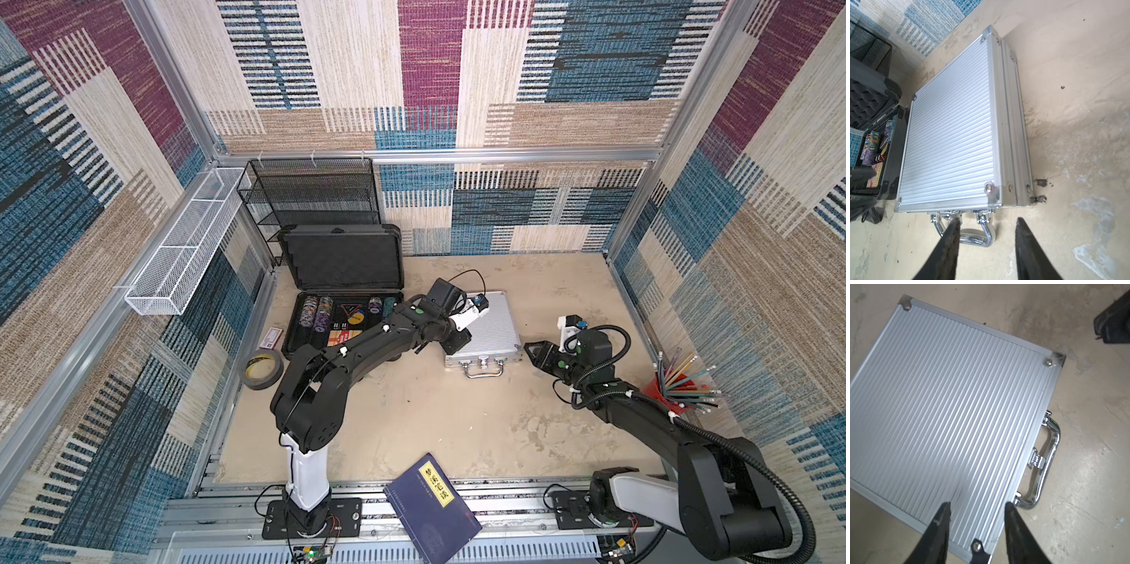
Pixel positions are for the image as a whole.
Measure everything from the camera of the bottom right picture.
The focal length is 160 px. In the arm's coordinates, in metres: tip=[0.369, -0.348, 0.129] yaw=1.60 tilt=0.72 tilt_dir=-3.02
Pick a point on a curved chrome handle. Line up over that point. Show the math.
Curved chrome handle: at (1052, 453)
Spot straight below the gripper: (982, 493)
Offset right in the picture ≈ 0.088 m
Offset up in the picture ≈ 0.035 m
Picture right, in the arm's axes = (cos(yaw), sin(yaw)) = (cos(1.60), sin(1.60)) = (-0.029, 1.000)
Picture up, in the arm's axes = (-sin(yaw), cos(yaw)) = (-1.000, -0.029)
Move = offset right × picture right + offset up × picture up = 0.088 × (-0.029, 1.000) + 0.035 × (-1.000, -0.029) = (-0.038, 0.087) m
Target = tip + move = (0.369, -0.348) + (-0.038, 0.087) = (0.331, -0.261) m
Distance to move = √((-0.038)² + 0.087²) = 0.095 m
Lined up to begin with (within 0.02 m)? 0.095 ≥ 0.02, so no
